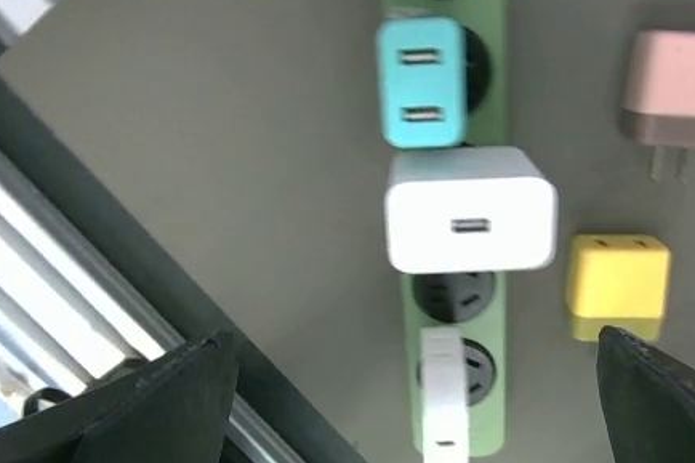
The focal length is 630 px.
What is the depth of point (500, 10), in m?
0.236
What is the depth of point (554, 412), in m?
0.332
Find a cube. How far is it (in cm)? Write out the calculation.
Location: (617, 269)
Edge pixels: (569, 286), (667, 290)
Span in pixels = sqrt((667 - 569)^2 + (290 - 286)^2) = 98 px
Real span ≈ 4.3 cm
Distance from the camera = focal length * real span / span in pixels = 630 * 4.3 / 98 = 27.6 cm
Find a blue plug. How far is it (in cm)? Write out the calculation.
Location: (421, 52)
Edge pixels: (419, 16), (425, 146)
Span in pixels = sqrt((425 - 419)^2 + (146 - 16)^2) = 130 px
Real span ≈ 4.0 cm
Distance from the camera = focal length * real span / span in pixels = 630 * 4.0 / 130 = 19.4 cm
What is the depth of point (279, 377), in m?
0.341
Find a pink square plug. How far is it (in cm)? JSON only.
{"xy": [687, 76], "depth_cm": 24.4}
